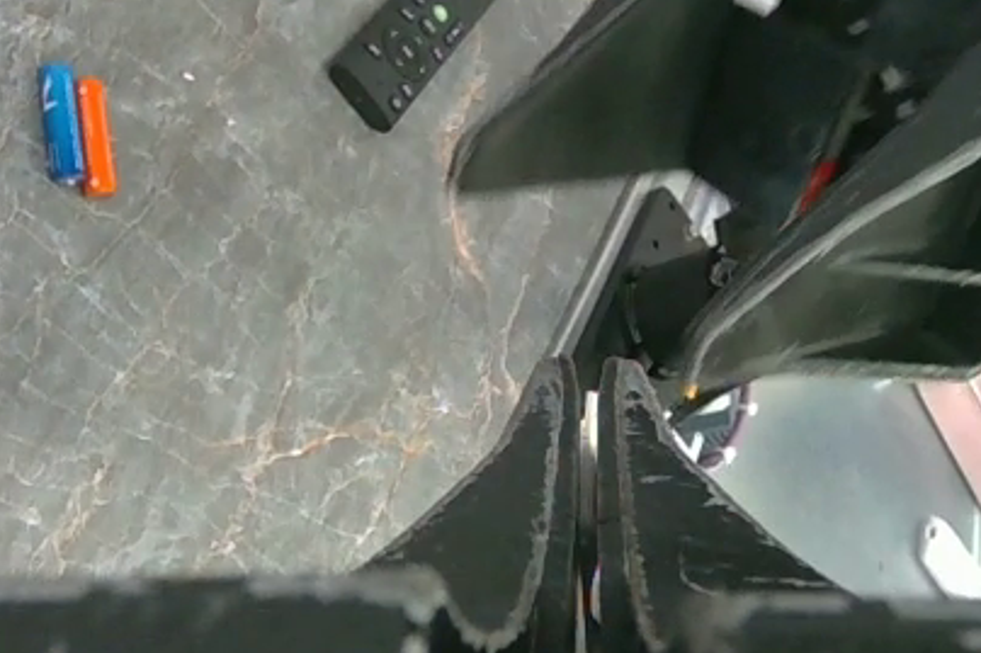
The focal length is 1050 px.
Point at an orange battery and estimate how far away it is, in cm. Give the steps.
Pixel: (98, 185)
Endpoints: (92, 78), (100, 196)
Size in pixels = sqrt((100 - 92)**2 + (196 - 78)**2) = 118 px
Real size ~ 4.4 cm
Distance = focal length * real size / size in pixels = 1050 * 4.4 / 118 = 39.2 cm
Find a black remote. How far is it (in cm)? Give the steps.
Pixel: (397, 52)
Endpoints: (389, 2), (453, 55)
Size in pixels = sqrt((453 - 389)**2 + (55 - 2)**2) = 83 px
Real size ~ 4.0 cm
Distance = focal length * real size / size in pixels = 1050 * 4.0 / 83 = 50.6 cm
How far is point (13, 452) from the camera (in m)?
0.33
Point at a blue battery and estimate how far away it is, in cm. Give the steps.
Pixel: (54, 76)
Endpoints: (53, 63), (69, 183)
Size in pixels = sqrt((69 - 53)**2 + (183 - 63)**2) = 121 px
Real size ~ 4.3 cm
Distance = focal length * real size / size in pixels = 1050 * 4.3 / 121 = 37.3 cm
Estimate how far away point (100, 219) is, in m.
0.37
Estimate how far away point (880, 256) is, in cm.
20.9
